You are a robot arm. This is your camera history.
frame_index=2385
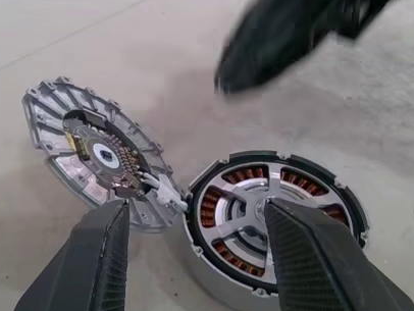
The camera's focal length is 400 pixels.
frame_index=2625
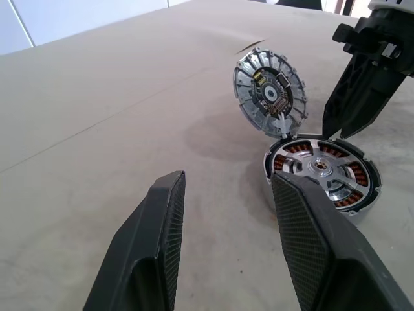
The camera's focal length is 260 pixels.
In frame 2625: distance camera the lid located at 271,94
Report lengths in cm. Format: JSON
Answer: {"result_cm": 22.7}
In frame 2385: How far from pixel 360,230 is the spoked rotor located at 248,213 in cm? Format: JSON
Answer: {"result_cm": 5.0}
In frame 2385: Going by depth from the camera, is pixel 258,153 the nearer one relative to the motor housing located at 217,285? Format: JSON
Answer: {"result": false}
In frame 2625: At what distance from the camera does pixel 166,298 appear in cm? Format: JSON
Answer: {"result_cm": 6.6}
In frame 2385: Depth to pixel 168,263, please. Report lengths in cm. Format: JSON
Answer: {"result_cm": 18.9}
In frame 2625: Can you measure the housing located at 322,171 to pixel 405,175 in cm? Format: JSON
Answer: {"result_cm": 8.2}
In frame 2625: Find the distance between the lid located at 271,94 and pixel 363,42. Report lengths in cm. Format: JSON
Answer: {"result_cm": 7.7}
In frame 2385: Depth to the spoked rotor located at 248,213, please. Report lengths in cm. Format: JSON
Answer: {"result_cm": 17.8}
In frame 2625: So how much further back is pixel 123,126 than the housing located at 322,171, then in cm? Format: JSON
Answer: {"result_cm": 10.1}
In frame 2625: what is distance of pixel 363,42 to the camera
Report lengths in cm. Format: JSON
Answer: {"result_cm": 18.8}
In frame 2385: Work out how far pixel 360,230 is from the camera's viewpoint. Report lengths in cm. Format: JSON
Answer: {"result_cm": 18.2}
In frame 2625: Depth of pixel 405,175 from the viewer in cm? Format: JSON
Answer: {"result_cm": 21.6}
